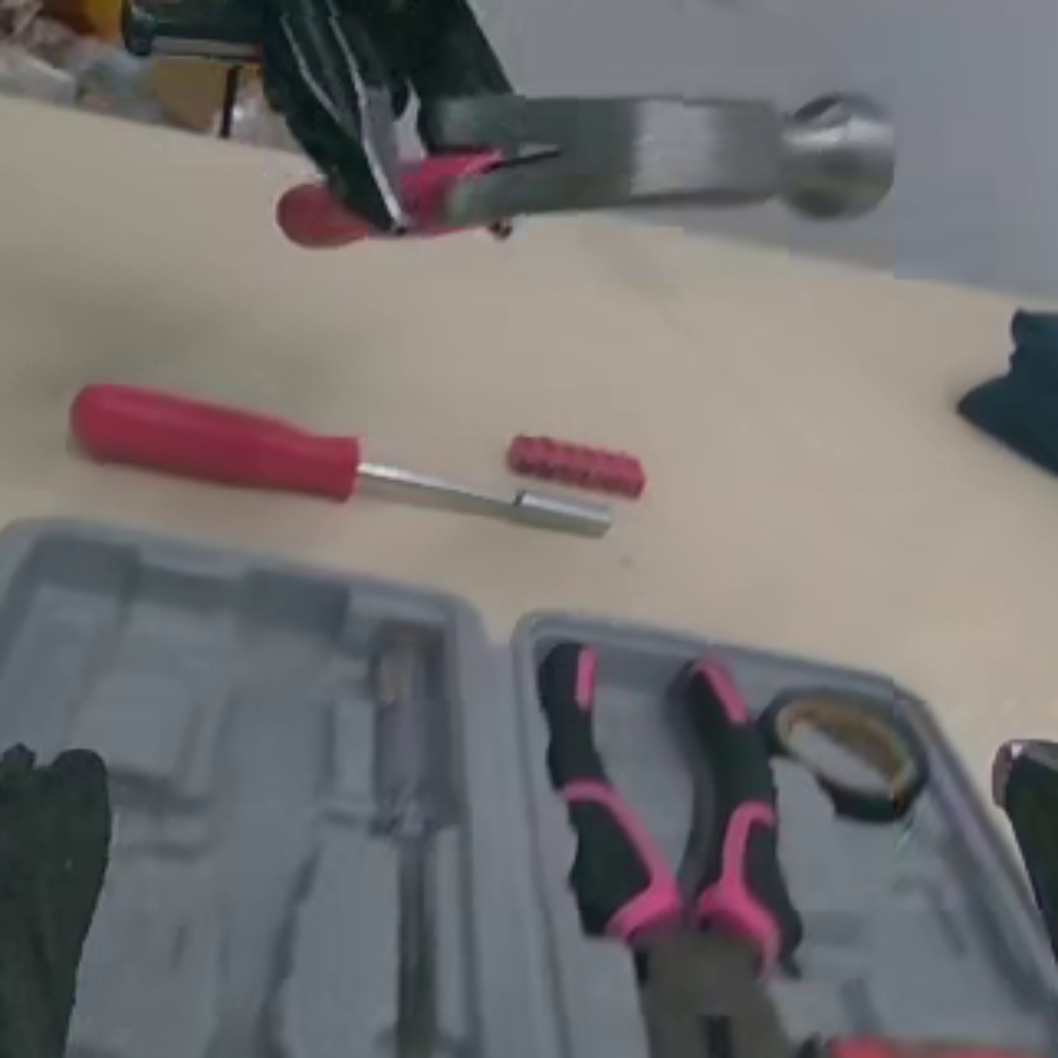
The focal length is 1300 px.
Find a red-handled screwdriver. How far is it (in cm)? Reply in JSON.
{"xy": [133, 425], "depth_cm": 38.1}
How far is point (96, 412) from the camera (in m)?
0.380
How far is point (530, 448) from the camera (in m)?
0.459
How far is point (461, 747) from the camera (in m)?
0.290
